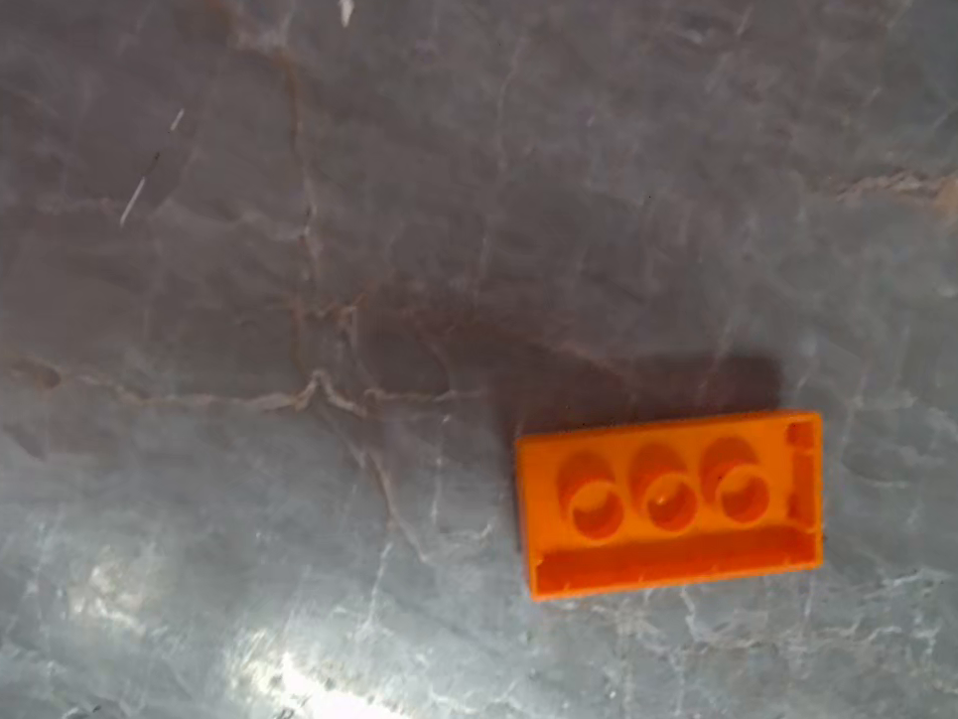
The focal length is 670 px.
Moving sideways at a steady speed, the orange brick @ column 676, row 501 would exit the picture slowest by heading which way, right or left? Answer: left
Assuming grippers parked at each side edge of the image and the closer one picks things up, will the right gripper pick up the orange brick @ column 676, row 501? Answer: yes
